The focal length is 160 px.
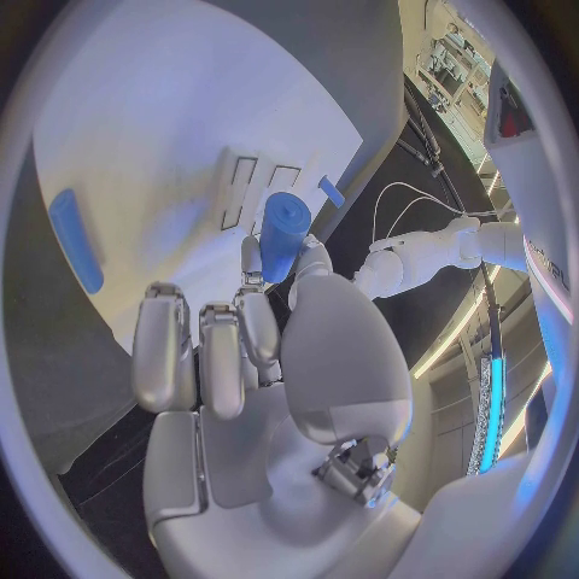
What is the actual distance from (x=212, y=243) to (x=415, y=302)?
1.094m

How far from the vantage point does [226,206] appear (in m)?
0.122

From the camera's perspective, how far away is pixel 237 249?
0.654 ft

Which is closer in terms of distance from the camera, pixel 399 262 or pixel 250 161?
pixel 250 161

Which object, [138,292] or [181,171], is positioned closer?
[181,171]

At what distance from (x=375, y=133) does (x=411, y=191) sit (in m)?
0.421

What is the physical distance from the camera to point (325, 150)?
18.4cm

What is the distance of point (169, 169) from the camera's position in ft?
0.234

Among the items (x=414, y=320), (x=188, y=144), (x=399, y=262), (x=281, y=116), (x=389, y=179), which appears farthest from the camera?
(x=414, y=320)

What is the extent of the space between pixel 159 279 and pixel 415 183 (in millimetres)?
832

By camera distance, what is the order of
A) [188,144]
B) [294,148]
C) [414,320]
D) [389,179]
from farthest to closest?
[414,320]
[389,179]
[294,148]
[188,144]

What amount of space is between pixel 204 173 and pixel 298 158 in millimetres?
111

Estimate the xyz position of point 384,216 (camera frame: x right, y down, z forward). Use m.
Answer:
(0.448, -0.261, 0.621)

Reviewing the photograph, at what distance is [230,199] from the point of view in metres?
0.120

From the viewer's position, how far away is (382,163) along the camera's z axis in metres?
0.537

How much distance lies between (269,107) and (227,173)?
0.050m

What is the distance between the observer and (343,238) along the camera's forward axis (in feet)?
2.528

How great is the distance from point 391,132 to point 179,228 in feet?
1.875

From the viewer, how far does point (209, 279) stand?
7.67 inches

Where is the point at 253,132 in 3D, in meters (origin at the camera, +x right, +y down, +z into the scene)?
(-0.022, -0.093, 0.098)

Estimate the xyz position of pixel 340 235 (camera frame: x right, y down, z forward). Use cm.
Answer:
(28.5, -21.5, 77.3)

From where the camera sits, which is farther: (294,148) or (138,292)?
(294,148)

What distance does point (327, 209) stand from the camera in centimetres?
41.2
